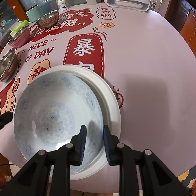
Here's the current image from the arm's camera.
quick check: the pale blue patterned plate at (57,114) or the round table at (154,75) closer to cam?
The pale blue patterned plate.
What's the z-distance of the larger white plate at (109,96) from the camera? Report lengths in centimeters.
Close to 14.8 centimeters.
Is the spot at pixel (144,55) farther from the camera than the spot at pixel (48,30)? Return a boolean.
False
